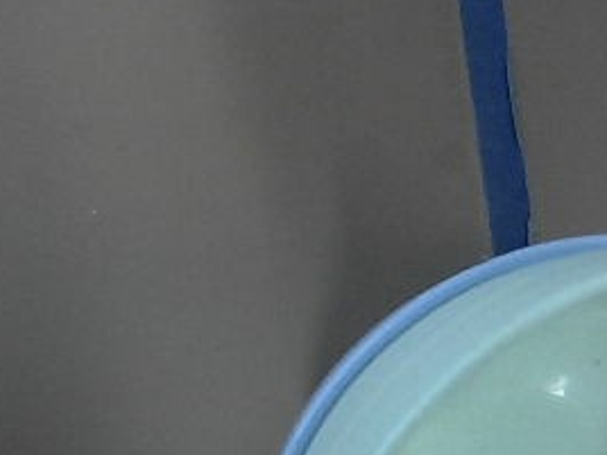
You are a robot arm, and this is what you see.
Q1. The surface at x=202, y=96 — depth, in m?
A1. 0.244 m.

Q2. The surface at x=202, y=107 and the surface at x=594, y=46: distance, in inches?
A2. 3.6 in.

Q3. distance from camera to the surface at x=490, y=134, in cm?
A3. 24.8 cm.

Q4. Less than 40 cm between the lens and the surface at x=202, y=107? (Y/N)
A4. Y.

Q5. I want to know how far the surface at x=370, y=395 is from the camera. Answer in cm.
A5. 19.8 cm.

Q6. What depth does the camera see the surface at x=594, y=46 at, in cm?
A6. 24.9 cm.

